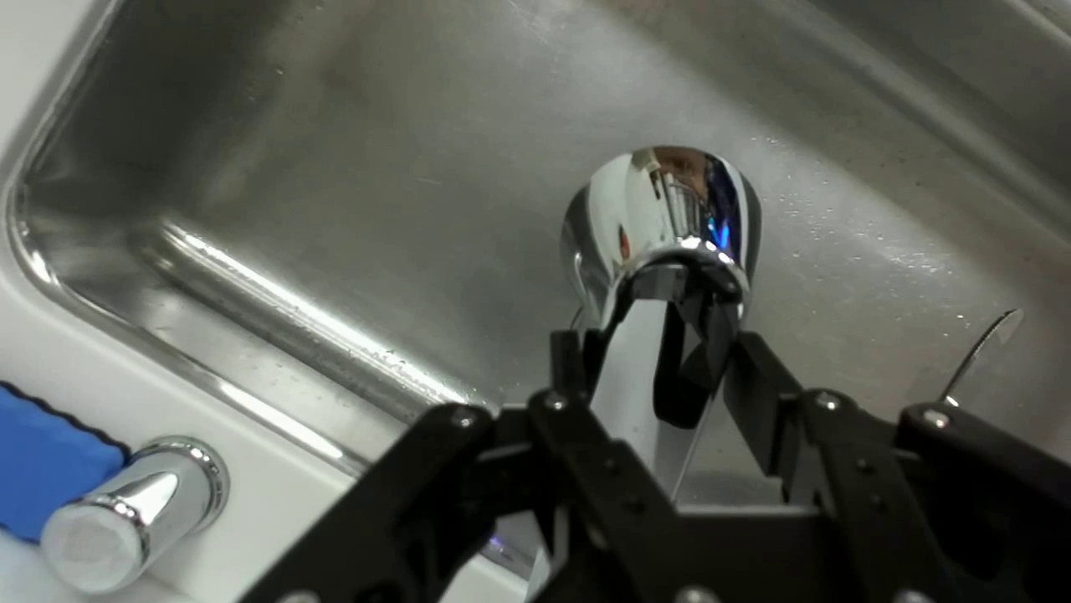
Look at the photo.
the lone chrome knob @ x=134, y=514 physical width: 0.041 m
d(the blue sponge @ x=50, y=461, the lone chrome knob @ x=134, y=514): 0.074 m
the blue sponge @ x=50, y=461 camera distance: 0.300 m
